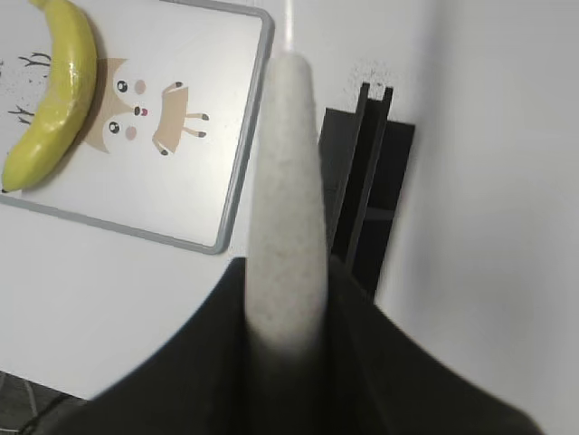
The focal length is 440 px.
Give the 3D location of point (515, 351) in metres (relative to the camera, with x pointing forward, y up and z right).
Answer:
(0.378, -0.127, 0.189)

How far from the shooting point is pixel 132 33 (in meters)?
0.41

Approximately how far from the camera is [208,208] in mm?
407

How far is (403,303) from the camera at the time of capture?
0.39 m

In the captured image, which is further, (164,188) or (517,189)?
(164,188)

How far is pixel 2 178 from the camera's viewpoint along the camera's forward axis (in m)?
0.43

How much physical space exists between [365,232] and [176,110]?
203mm

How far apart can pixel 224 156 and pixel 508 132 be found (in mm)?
244

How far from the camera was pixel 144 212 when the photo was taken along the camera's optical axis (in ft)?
1.36

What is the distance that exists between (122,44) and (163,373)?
40.8 cm

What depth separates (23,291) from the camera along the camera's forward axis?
438 millimetres

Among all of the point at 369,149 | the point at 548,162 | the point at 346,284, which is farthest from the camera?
the point at 548,162

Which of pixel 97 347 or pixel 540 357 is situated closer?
pixel 540 357

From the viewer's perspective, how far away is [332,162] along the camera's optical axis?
15.37 inches

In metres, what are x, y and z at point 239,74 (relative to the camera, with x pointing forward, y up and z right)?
(0.399, 0.113, -0.047)

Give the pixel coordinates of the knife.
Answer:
(285, 181)

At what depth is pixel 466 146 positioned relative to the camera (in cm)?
37.8

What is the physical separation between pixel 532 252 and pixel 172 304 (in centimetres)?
32.1
